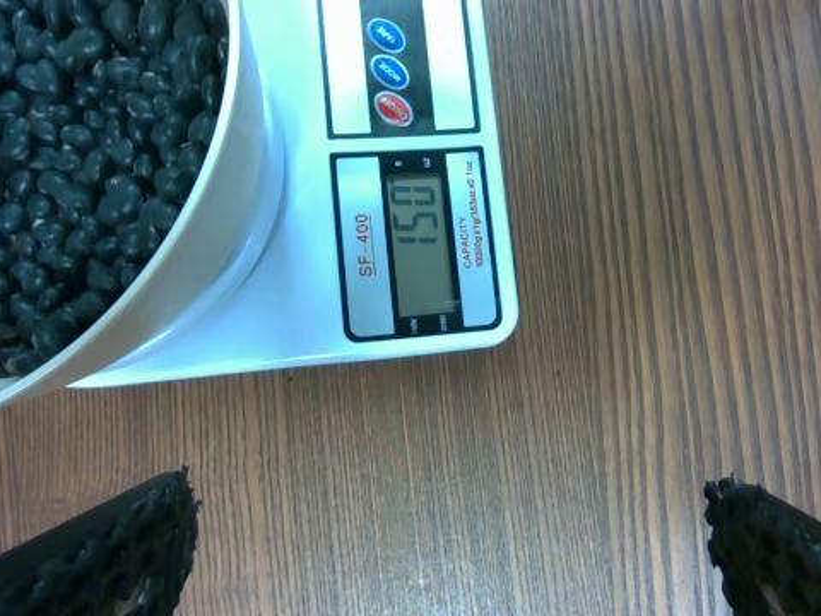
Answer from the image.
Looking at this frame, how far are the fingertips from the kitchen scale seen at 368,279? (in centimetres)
11.5 cm.
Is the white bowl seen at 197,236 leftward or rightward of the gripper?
Left.
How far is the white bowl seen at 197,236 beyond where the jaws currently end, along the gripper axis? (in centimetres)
4.6 cm.
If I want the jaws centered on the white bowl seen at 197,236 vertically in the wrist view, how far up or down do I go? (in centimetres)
3.3 cm up.
